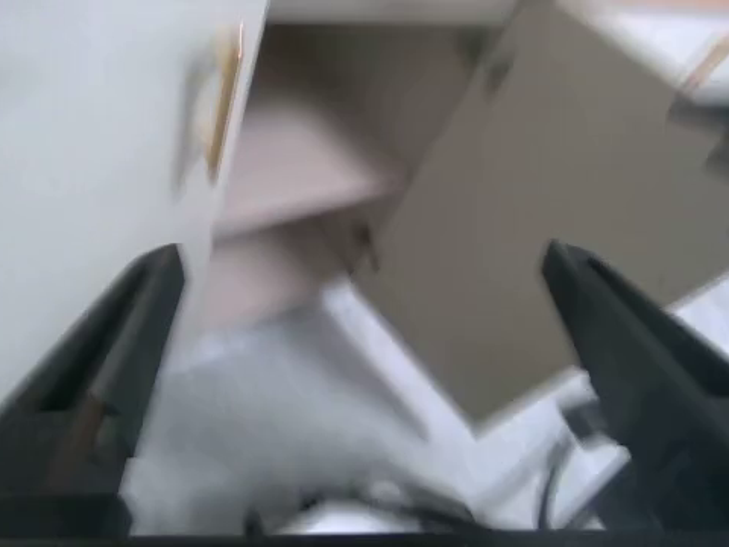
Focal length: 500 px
what depth is point column 299, row 105 at
1: 274 millimetres
2: 838 millimetres
3: 1466 millimetres
4: 479 millimetres
Answer: 2
what depth is point column 353, row 158 at
1: 808 millimetres
2: 527 millimetres
Answer: 1
what depth is point column 207, row 40 at
1: 743 millimetres
2: 1458 millimetres
3: 379 millimetres
Answer: 3
what depth is point column 220, row 424 at
1: 1521 millimetres
2: 875 millimetres
3: 2643 millimetres
Answer: 2
